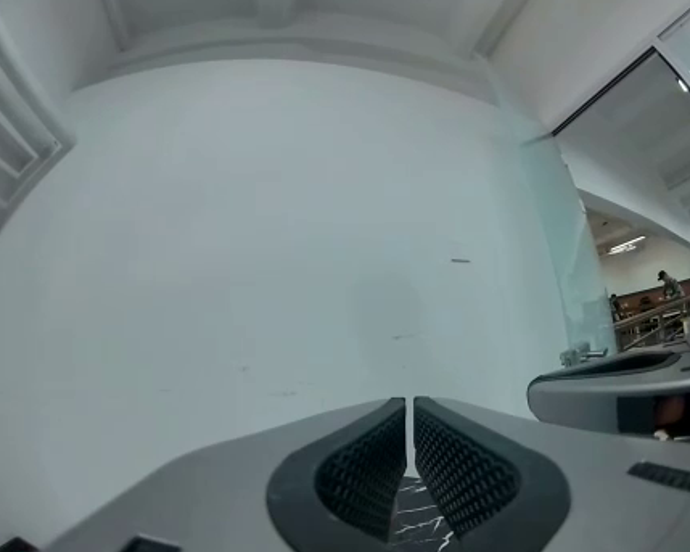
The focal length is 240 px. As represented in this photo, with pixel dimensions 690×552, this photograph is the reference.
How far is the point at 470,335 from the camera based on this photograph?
2.558 ft

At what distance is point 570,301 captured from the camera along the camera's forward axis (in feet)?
2.59

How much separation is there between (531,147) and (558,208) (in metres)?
0.42

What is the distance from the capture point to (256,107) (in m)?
0.93

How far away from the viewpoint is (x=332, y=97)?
0.98 metres

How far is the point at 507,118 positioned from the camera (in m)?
1.10

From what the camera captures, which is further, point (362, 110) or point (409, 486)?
point (362, 110)

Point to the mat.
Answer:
(422, 522)

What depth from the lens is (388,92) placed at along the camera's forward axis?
3.375 feet

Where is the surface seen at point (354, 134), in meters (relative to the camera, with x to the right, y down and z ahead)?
(0.018, -0.586, 0.940)

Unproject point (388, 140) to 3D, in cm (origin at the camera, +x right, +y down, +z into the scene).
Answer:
(16.2, -57.8, 95.0)

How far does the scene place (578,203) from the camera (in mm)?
966

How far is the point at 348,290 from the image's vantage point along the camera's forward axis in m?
0.79

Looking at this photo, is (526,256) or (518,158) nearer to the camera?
(526,256)

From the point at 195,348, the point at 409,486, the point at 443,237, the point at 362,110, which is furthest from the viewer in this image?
the point at 362,110

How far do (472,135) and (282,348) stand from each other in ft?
4.19

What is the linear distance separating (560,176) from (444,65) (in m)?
1.17

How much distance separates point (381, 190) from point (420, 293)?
41.5 cm
